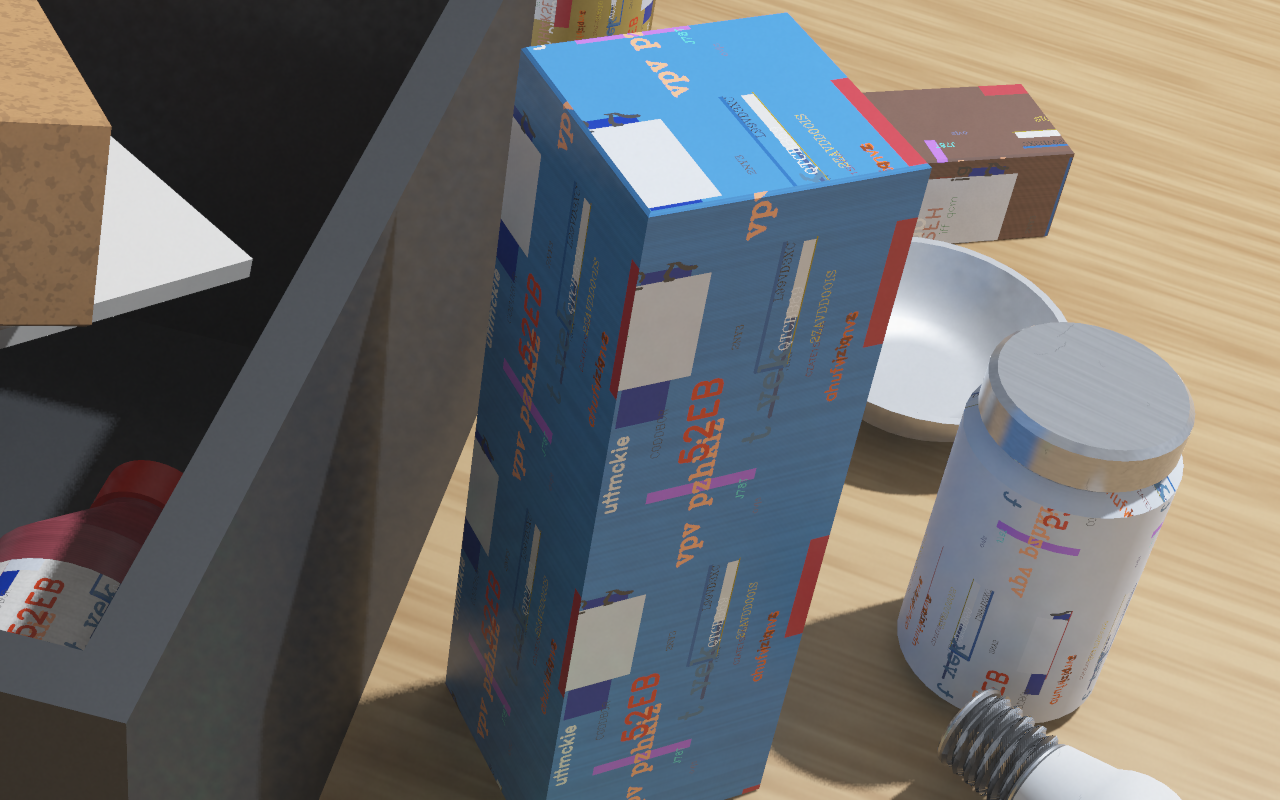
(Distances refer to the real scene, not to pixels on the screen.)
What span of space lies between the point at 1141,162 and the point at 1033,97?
55 millimetres

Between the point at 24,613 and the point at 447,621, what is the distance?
140 millimetres

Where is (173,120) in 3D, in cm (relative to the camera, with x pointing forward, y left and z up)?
(62.9, 13.9, 8.3)

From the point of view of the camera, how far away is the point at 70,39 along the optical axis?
24.33 inches

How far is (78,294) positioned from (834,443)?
172mm

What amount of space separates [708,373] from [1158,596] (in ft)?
0.850

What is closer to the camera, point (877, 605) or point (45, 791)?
point (45, 791)

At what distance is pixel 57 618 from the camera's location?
0.501 metres

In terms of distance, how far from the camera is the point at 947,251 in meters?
0.733

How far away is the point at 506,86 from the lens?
0.577m

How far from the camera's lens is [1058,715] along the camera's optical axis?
0.601 metres

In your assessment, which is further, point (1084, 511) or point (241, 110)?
point (241, 110)

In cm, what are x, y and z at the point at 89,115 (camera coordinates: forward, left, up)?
(43.1, 11.3, 5.8)

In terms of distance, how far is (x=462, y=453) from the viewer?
66.0cm

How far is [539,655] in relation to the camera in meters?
0.515

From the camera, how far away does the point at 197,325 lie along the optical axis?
0.678 metres

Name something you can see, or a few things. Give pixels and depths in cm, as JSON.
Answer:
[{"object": "jar", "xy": [1045, 517], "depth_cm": 54.8}]

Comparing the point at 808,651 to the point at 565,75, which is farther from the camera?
the point at 808,651
